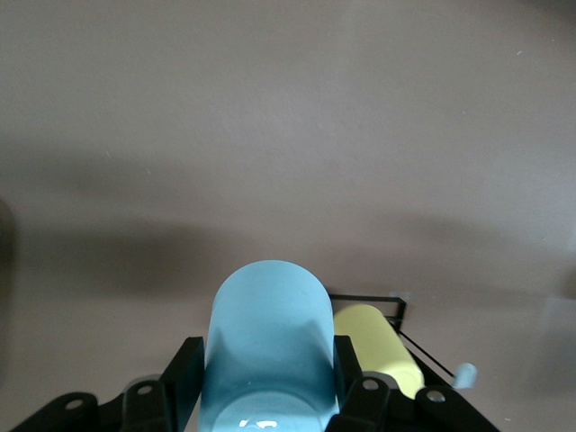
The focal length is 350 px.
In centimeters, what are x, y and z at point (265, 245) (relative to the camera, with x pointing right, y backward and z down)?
(-3.0, -41.1, 3.0)

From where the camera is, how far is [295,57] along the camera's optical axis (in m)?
0.375

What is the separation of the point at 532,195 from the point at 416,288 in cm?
23.2

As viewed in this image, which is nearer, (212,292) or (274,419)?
(274,419)

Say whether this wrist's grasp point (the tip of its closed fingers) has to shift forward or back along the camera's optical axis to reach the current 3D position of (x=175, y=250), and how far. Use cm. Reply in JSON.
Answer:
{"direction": "forward", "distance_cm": 21.6}

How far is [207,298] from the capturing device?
1.324 ft

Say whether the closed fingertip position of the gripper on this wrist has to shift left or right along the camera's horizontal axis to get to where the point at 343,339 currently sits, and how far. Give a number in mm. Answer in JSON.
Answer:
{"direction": "right", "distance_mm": 33}

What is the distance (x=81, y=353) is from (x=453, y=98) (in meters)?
0.533

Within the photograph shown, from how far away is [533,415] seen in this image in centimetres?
64.3

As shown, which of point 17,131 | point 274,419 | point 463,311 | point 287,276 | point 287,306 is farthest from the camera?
point 463,311

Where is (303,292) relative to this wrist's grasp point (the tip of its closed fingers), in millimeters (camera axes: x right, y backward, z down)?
(17, -16, -24)

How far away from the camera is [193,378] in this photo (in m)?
0.138

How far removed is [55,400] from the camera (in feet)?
0.349

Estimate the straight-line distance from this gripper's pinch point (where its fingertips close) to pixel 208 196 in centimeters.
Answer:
24.5

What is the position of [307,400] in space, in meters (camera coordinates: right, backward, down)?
(0.006, -0.126, 0.066)

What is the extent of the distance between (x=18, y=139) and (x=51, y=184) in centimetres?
4.6

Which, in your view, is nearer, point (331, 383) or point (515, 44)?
point (331, 383)

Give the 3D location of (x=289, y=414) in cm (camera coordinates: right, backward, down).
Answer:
(-0.1, -12.3, 6.9)

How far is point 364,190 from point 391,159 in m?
0.051

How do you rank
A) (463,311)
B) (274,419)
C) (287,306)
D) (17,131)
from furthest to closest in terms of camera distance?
(463,311)
(17,131)
(287,306)
(274,419)

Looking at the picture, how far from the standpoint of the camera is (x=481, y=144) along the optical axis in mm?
474

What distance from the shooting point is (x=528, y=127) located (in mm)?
492

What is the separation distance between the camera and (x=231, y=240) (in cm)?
39.7

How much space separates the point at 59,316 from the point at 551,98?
2.239 feet

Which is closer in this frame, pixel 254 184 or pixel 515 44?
pixel 254 184

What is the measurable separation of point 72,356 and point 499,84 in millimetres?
615

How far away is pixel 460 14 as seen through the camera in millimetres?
423
